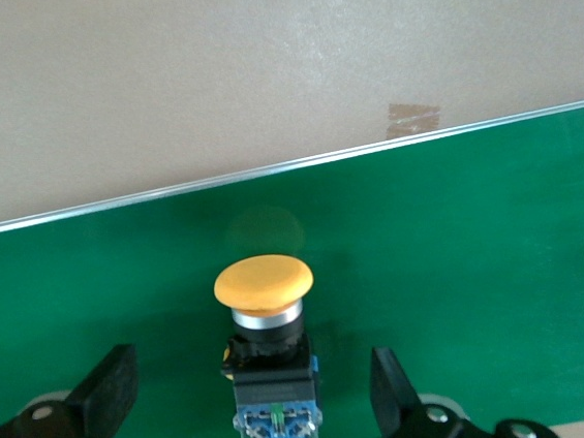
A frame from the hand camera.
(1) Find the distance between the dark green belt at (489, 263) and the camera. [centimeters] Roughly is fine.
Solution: 17 cm
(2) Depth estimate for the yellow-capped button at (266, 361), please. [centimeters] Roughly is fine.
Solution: 15 cm
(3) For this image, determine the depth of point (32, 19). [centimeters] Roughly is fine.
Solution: 21 cm
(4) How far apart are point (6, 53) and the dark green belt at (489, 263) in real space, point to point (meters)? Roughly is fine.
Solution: 0.27 m
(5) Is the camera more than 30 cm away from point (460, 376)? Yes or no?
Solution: no
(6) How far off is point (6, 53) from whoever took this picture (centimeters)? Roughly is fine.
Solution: 22 cm
